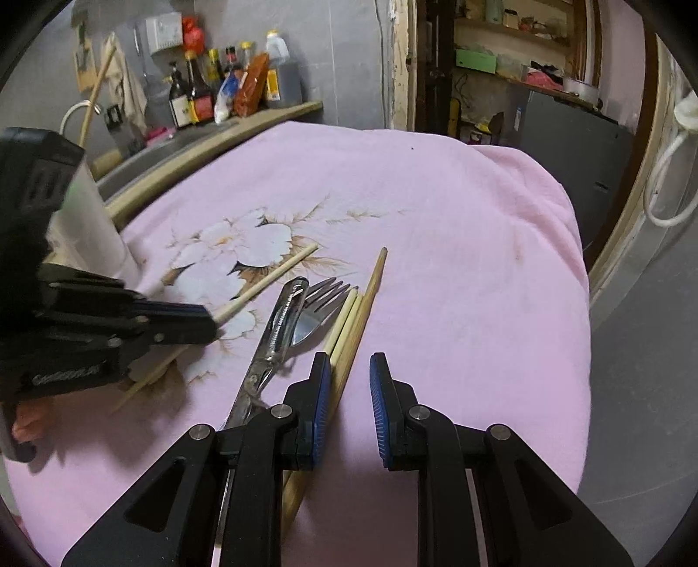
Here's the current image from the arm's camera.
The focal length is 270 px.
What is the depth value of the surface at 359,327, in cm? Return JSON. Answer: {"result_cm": 14.6}
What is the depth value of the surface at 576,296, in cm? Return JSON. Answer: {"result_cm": 14.4}
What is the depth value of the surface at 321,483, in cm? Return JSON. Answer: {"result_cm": 9.4}
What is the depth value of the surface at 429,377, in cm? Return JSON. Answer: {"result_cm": 12.4}
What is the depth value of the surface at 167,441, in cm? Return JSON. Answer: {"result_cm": 10.5}
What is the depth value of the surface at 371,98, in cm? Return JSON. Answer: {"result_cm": 57.5}
